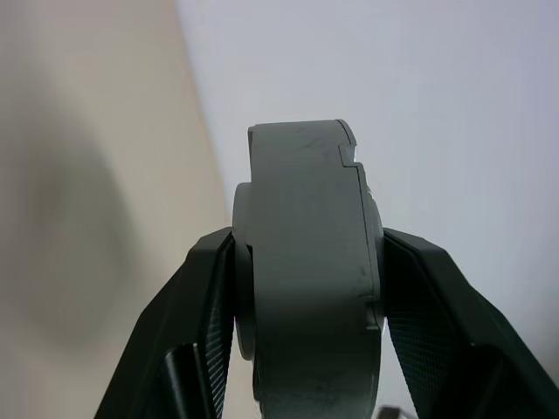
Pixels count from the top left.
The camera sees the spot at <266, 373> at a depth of 7.9cm.
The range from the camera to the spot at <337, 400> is 8.4cm.
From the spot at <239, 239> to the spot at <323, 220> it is 2.2cm.
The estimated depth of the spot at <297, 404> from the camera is 8.4cm.
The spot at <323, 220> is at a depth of 8.4cm.
